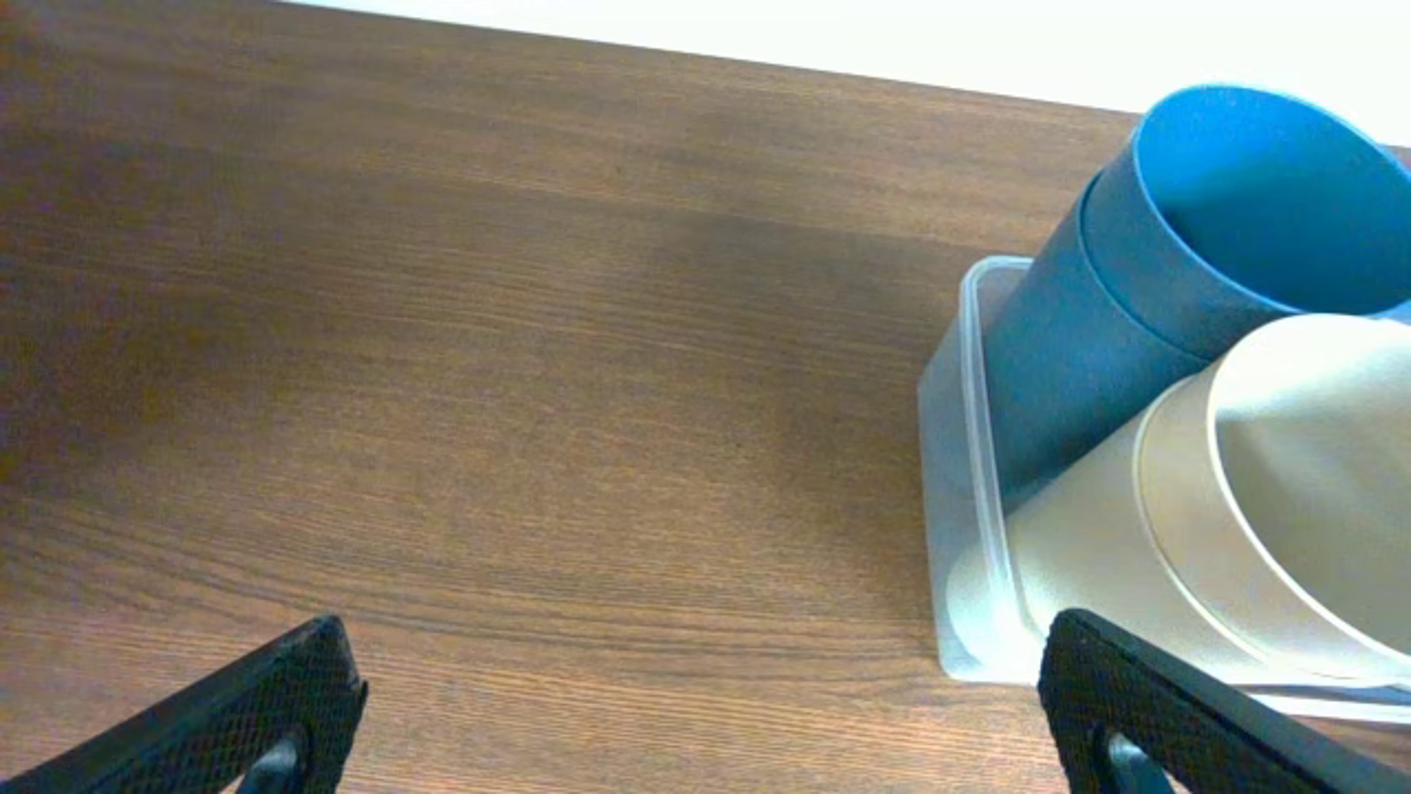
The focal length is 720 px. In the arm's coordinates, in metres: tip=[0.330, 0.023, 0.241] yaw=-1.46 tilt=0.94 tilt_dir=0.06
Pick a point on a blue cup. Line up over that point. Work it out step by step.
Blue cup: pixel (1246, 217)
Going straight down, the gripper lands at: (666, 736)
Error right in the image ≈ 0.208 m
Error up in the image ≈ 0.169 m
Image right, in the arm's axes = (cos(yaw), sin(yaw)) = (cos(-1.46), sin(-1.46)) = (0.111, -0.994)
Image up, in the arm's axes = (-sin(yaw), cos(yaw)) = (0.994, 0.111)
Move = error right × image right + error up × image up = 0.208 × (0.111, -0.994) + 0.169 × (0.994, 0.111) = (0.191, -0.188) m
Goal = tip + move = (0.330, 0.023) + (0.191, -0.188) = (0.521, -0.165) m
Distance to move = √(0.191² + (-0.188)²) = 0.268 m
Lined up to begin with (within 0.02 m)? 0.268 ≥ 0.02, so no
